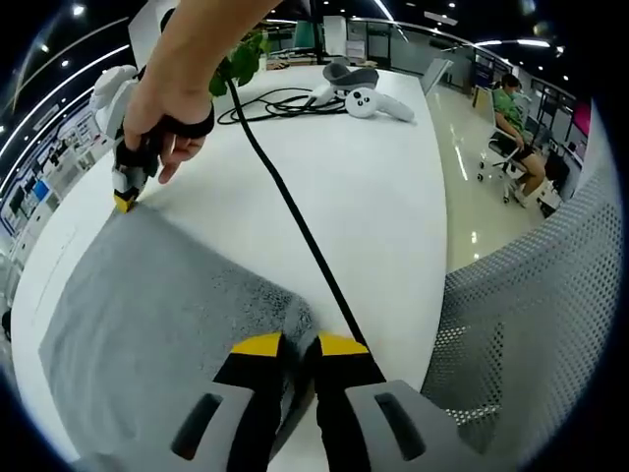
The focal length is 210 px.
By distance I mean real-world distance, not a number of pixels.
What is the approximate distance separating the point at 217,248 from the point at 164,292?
0.210 feet

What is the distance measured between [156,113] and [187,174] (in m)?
0.162

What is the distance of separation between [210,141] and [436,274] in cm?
40.6

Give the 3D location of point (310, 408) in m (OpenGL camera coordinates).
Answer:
(0.001, -0.101, -0.094)

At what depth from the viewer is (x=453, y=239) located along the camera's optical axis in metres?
1.222

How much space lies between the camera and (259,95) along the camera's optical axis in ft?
1.726

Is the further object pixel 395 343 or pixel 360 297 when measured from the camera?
pixel 360 297

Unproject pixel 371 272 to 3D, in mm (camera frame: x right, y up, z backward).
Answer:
(47, -26, -152)

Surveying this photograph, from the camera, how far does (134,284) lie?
5.65 inches

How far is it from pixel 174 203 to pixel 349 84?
1.607 ft

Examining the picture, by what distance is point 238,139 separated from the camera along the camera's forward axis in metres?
0.317

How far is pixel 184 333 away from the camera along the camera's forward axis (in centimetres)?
11.9

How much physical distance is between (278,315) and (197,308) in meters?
0.063

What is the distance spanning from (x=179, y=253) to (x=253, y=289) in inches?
3.41

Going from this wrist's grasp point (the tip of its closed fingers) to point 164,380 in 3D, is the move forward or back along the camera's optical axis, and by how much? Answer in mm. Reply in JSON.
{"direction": "back", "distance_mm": 27}

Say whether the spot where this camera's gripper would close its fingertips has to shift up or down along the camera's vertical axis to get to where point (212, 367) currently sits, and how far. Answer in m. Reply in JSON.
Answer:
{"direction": "down", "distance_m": 0.032}

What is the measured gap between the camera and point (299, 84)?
1.957 ft

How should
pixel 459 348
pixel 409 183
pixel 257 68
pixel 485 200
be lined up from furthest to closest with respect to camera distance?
pixel 485 200 → pixel 257 68 → pixel 409 183 → pixel 459 348

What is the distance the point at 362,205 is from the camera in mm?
196

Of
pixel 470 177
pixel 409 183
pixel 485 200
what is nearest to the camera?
pixel 409 183

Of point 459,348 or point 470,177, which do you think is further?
point 470,177

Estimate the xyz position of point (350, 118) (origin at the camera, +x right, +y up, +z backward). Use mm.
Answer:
(79, 227, -340)

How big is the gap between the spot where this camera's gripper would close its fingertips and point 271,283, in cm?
3.4

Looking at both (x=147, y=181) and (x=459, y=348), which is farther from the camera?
(x=147, y=181)

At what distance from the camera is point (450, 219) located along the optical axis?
132.7 centimetres

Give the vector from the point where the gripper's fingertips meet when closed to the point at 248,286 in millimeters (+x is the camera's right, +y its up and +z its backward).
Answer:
(-40, 17, -15)

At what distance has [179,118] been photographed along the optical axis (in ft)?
0.421
